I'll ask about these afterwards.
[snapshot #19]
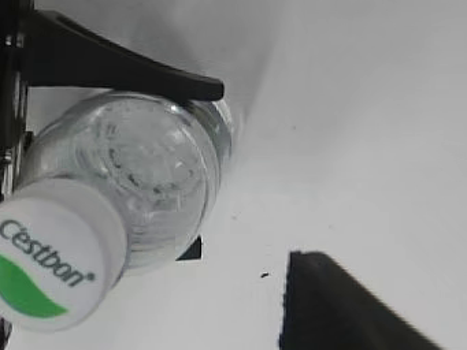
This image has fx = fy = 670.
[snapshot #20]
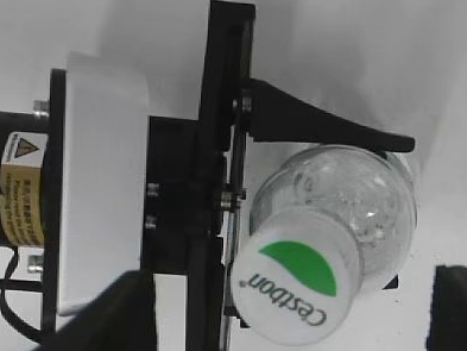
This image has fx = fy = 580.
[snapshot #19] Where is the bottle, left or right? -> left
